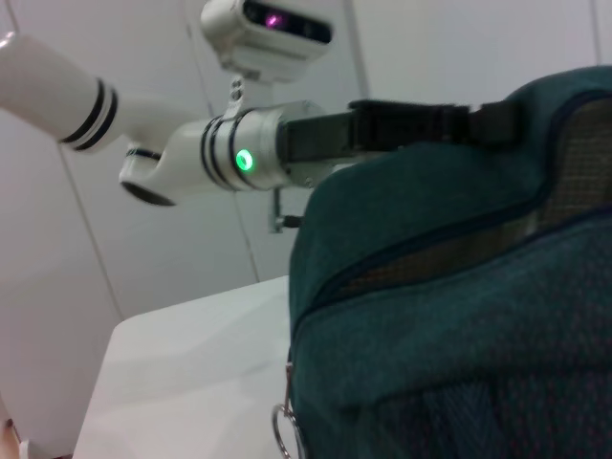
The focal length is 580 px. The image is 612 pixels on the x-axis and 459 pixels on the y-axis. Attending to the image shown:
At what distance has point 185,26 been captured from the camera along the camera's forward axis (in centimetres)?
127.1

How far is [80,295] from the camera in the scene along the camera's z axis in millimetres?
1528

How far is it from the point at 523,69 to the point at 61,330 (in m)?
1.323

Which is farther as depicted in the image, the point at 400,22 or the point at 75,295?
the point at 75,295

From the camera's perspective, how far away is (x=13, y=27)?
124.5cm

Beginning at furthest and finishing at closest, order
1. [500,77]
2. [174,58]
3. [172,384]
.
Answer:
[174,58] > [500,77] > [172,384]

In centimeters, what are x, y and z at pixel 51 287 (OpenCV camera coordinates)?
(-67.8, 14.4, 151.7)

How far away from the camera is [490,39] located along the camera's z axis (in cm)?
82.5

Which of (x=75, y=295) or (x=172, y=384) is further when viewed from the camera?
(x=75, y=295)

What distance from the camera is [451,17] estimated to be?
0.904 meters

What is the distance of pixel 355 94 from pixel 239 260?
0.512m

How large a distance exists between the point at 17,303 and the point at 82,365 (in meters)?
0.239

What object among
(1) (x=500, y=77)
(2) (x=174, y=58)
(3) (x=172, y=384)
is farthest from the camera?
(2) (x=174, y=58)

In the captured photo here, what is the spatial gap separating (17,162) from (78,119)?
1.093 meters

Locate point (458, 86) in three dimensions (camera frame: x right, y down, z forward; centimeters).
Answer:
(23.7, -23.6, 94.6)

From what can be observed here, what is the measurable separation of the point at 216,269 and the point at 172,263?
0.370 ft

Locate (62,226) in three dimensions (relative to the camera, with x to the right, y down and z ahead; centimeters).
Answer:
(-62.5, -1.4, 146.1)

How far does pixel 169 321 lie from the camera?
25.56 inches

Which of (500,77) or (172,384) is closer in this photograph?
(172,384)

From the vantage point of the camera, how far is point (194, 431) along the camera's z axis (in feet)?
1.465

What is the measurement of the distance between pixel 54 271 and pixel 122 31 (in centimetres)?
63.9

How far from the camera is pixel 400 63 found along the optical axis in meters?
1.130

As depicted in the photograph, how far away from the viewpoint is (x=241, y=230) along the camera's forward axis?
4.818 ft
